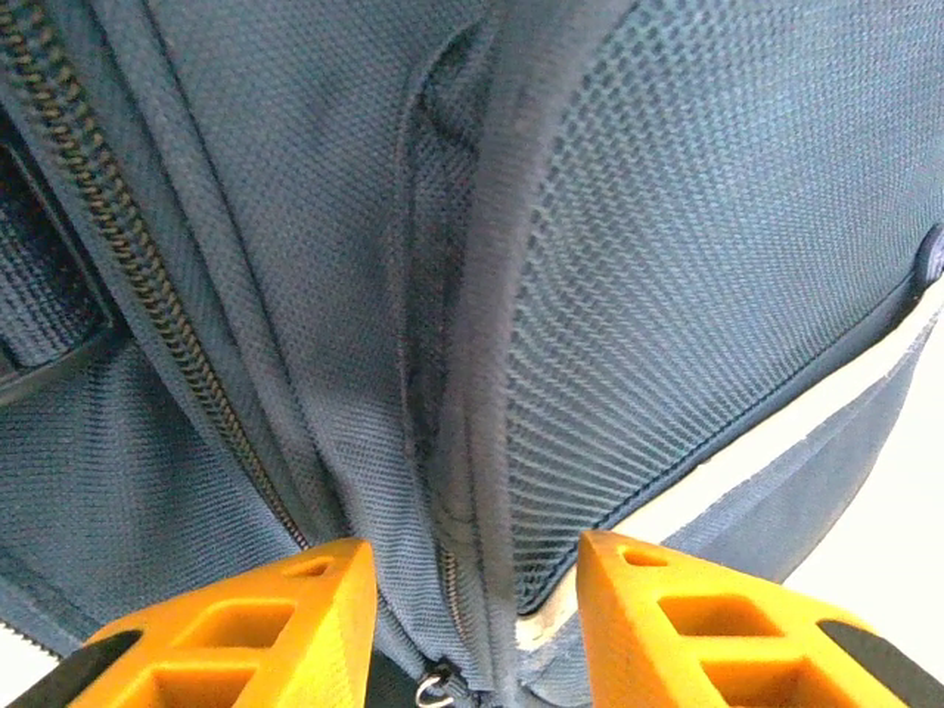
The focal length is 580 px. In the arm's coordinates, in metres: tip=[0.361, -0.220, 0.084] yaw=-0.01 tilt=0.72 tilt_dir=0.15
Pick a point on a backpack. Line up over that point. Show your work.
Backpack: at (490, 183)
Where the gripper would land: (443, 540)
Offset right in the image ≈ 0.003 m
Offset up in the image ≈ 0.059 m
Image right, in the arm's axes = (cos(yaw), sin(yaw)) = (cos(-0.01), sin(-0.01)) = (1.000, -0.010)
Image up, in the arm's axes = (-sin(yaw), cos(yaw)) = (0.010, 1.000)
Move = offset right · image right + offset up · image up = 0.003 · (1.000, -0.010) + 0.059 · (0.010, 1.000) = (0.004, 0.059) m
Target = tip + move = (0.361, -0.220) + (0.004, 0.059) = (0.365, -0.161) m
Length of the move = √(0.004² + 0.059²) = 0.059 m
Lined up before the move (within 0.02 m)? 0.059 ≥ 0.02, so no
